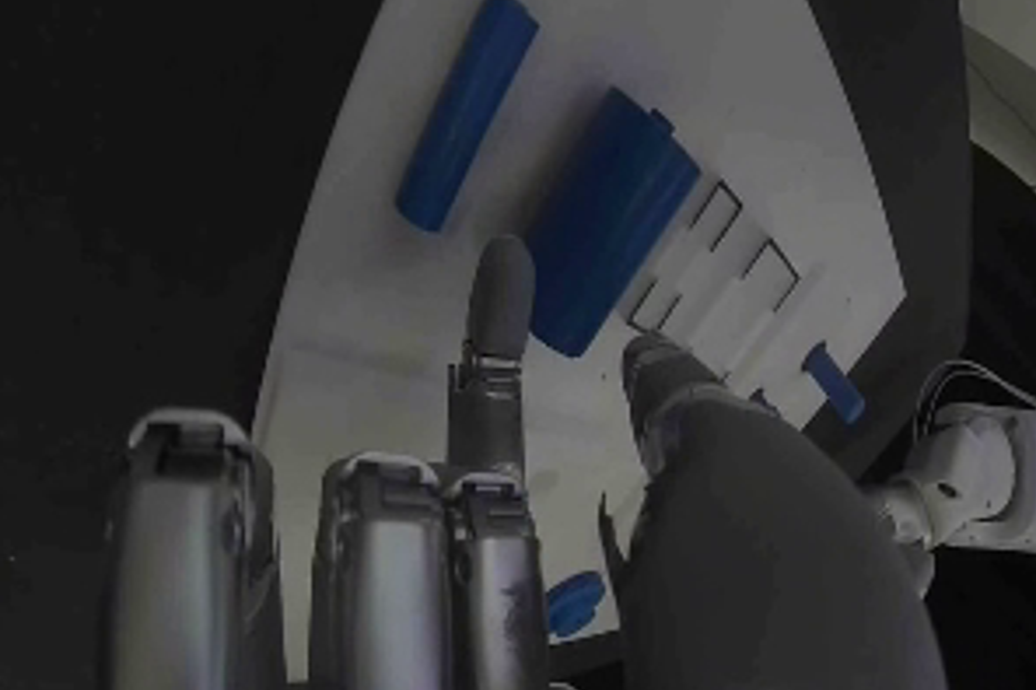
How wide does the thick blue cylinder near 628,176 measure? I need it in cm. 3.1 cm.
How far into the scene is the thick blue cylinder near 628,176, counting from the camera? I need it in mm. 119 mm.
